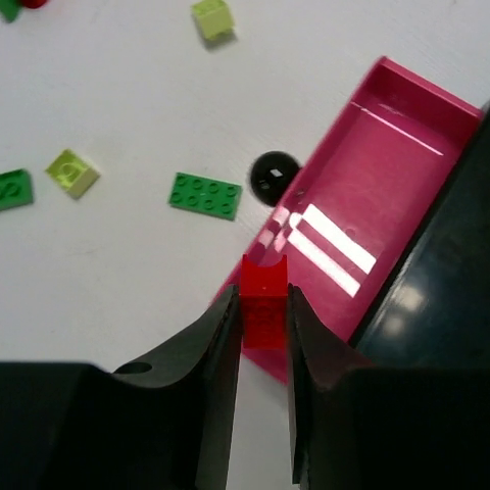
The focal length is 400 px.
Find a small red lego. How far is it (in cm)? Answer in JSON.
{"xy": [264, 285], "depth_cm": 13.4}
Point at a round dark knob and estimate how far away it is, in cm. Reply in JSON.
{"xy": [276, 168], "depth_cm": 21.4}
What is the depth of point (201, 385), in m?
0.067
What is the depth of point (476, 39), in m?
0.385
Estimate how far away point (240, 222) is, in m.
0.374
